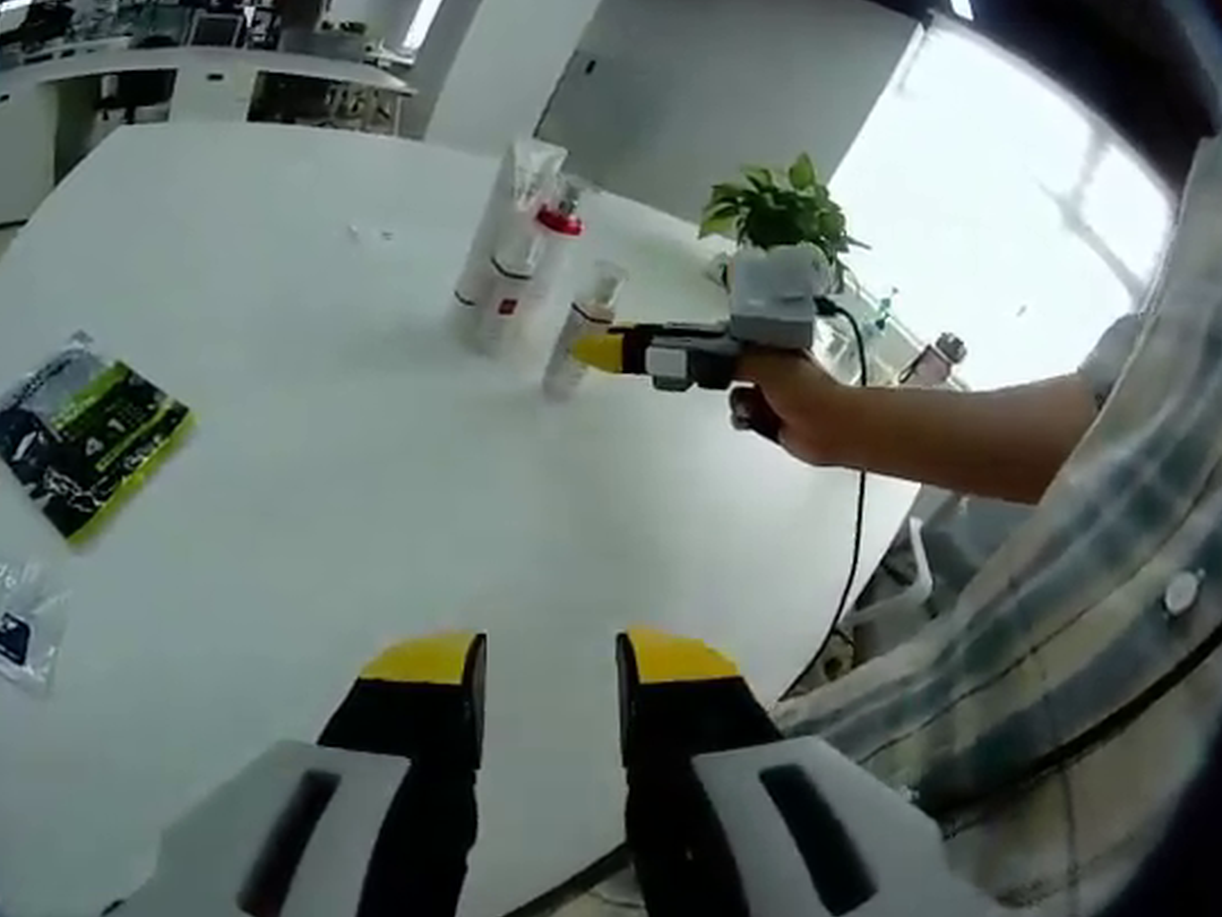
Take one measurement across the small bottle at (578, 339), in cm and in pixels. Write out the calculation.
Physical size ≈ 12.4 cm
Edges: (550, 396), (615, 265)
Size in the image = √((615 − 550)² + (396 − 265)²) = 146 px
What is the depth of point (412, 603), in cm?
22.7
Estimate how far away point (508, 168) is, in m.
0.335
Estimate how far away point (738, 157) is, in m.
2.335
